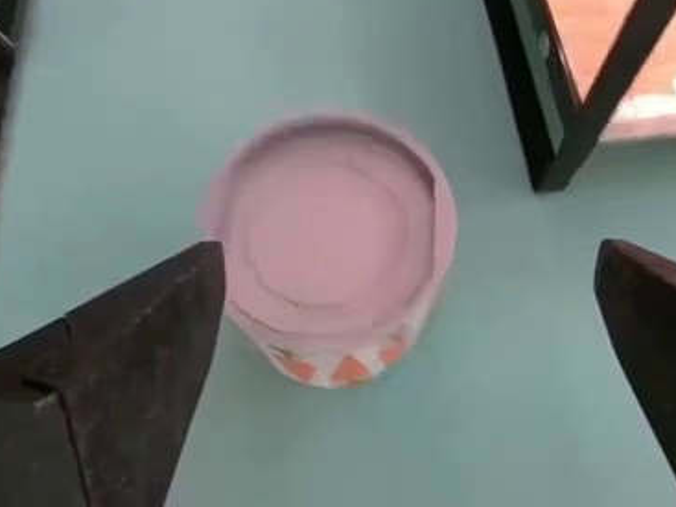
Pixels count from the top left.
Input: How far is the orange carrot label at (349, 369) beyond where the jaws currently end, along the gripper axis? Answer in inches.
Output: approx. 1.2 inches
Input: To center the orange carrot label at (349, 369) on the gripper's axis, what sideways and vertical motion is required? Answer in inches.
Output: 0.6 inches left, 1.7 inches down
